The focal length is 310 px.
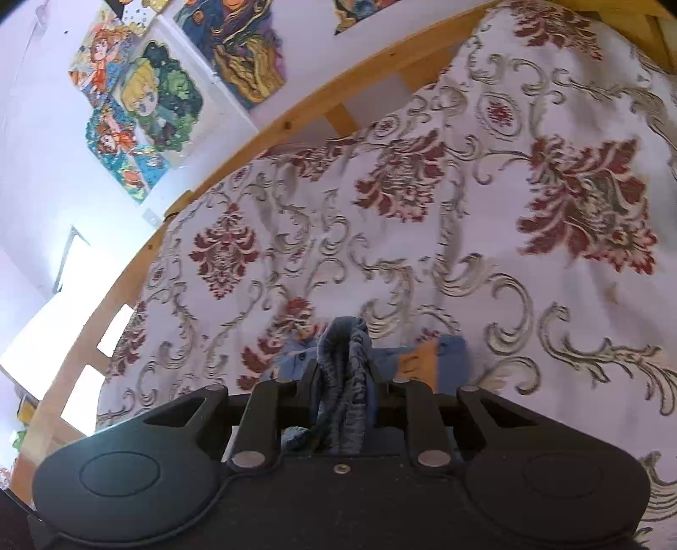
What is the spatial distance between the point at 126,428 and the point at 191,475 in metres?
0.03

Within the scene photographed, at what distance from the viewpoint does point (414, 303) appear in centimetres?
30.0

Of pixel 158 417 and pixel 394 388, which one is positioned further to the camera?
pixel 394 388

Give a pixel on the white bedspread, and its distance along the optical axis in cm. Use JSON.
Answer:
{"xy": [423, 254], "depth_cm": 34.1}

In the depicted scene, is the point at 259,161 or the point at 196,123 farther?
the point at 196,123

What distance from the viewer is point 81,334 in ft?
1.68

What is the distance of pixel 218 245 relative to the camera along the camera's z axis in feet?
1.89

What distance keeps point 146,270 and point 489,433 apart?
85.6cm

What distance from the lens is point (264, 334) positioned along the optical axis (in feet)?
1.40

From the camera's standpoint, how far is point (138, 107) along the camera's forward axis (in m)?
0.67

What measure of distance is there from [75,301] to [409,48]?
5.217 feet

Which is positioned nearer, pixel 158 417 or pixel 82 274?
pixel 158 417

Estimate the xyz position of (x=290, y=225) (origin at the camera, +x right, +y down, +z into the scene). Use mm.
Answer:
(-94, -121, 562)

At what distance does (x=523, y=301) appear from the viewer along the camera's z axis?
0.726 ft

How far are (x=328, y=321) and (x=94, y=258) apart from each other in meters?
1.44

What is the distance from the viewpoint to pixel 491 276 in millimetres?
257

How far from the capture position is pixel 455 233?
1.051 ft

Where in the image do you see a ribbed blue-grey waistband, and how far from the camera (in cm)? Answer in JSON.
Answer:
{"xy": [345, 339], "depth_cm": 13.4}

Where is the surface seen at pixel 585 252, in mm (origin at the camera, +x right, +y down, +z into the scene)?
(185, -30, 189)
